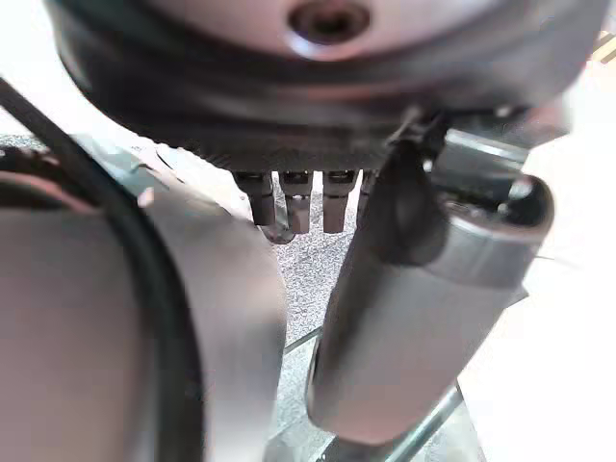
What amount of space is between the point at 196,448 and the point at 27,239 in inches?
2.05

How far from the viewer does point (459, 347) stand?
6.8cm

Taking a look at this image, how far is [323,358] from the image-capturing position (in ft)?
0.297

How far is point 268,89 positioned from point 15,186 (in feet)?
0.180

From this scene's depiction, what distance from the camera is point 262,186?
0.132 m

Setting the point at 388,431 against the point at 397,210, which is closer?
the point at 397,210

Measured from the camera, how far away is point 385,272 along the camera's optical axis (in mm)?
64

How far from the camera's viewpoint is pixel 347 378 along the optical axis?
85 millimetres

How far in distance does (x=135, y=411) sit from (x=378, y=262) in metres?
0.054

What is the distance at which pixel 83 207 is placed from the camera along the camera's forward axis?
6.4cm

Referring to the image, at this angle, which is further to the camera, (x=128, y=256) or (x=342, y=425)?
(x=342, y=425)

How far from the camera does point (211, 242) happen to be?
0.264ft

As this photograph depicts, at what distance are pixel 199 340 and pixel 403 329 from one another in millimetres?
46

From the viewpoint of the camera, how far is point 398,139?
0.063 metres

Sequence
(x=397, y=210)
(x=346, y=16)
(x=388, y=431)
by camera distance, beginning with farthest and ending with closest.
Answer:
(x=388, y=431) → (x=397, y=210) → (x=346, y=16)

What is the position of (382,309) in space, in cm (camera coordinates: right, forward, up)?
(1.4, 6.7, -1.5)

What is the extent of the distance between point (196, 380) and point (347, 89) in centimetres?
6.5

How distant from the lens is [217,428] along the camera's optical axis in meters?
0.066

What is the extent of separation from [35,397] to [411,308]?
0.065 m

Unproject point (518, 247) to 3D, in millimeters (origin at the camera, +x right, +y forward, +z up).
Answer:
(37, 55, -1)

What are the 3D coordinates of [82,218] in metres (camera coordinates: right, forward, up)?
(-0.051, 0.062, 0.006)

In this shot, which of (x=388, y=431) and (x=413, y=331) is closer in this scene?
(x=413, y=331)

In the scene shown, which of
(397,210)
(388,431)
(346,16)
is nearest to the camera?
(346,16)
